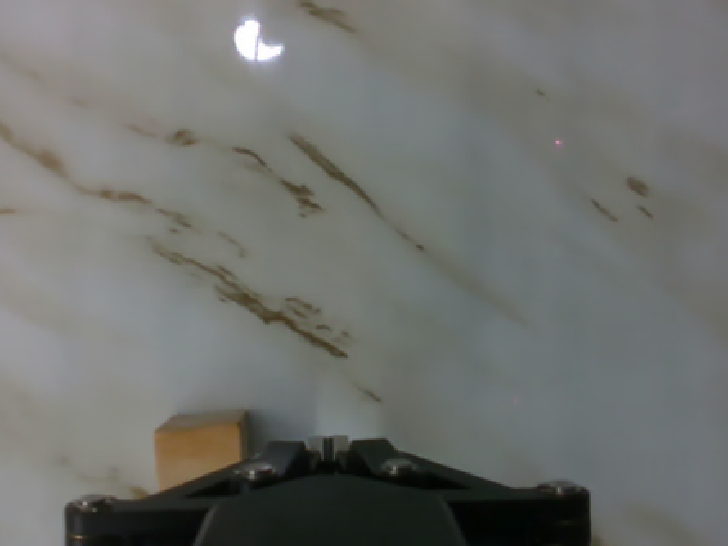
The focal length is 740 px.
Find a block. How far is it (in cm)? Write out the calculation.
Position in the image: (202, 447)
Edge pixels: (156, 454), (247, 445)
Span in the image = sqrt((247 - 156)**2 + (454 - 445)**2) = 91 px
Actual span ~ 3.1 cm
Distance from the camera = focal length * actual span / span in the image = 740 * 3.1 / 91 = 25.2 cm
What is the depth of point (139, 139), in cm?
29.1
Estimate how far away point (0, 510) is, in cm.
28.0
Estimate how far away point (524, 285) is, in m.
0.290
